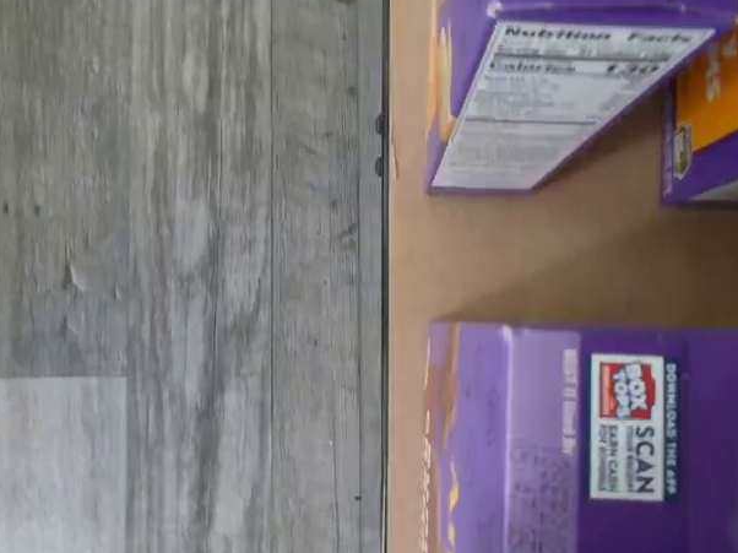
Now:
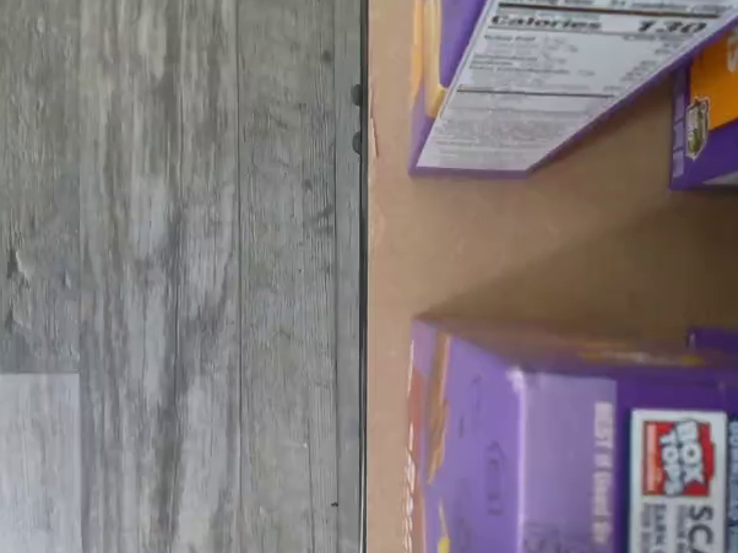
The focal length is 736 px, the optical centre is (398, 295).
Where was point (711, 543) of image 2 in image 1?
[653, 455]
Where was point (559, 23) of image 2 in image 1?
[543, 67]
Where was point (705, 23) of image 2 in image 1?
[657, 66]
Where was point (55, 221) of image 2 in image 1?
[107, 239]
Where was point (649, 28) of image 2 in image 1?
[614, 70]
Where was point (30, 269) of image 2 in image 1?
[83, 281]
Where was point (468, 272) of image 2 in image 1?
[479, 281]
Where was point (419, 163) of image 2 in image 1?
[435, 183]
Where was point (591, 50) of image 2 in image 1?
[570, 87]
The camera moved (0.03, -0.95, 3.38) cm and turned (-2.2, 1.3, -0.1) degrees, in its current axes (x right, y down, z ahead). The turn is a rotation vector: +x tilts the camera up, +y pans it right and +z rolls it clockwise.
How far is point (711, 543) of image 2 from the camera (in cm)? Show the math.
In image 1: (653, 455)
Lens distortion: small
Corrected for the turn = (653, 455) rotated by (2.2, -1.3, 0.1) degrees = (632, 425)
Parallax in y = 425 - 543 = -118 px
Pixels from centre = 425 - 295 = 130 px
Depth = (focal length * move down - pixels from centre * move ahead) / parallax = (736 * (-0.95) - 130 * 3.38) / (-118) = (-699.2 - 439.4) / (-118) = -1138.6 / (-118) = 9.6 cm
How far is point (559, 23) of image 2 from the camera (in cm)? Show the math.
In image 1: (543, 67)
Lens distortion: small
Corrected for the turn = (543, 67) rotated by (2.2, -1.3, 0.1) degrees = (528, 37)
Parallax in x = 528 - 559 = -31 px
Pixels from centre = 528 - 398 = 130 px
Depth = (focal length * move right - pixels from centre * move ahead) / parallax = (736 * 0.03 - 130 * 3.38) / (-31) = (22.08 - 439.4) / (-31) = -417.32 / (-31) = 13.5 cm
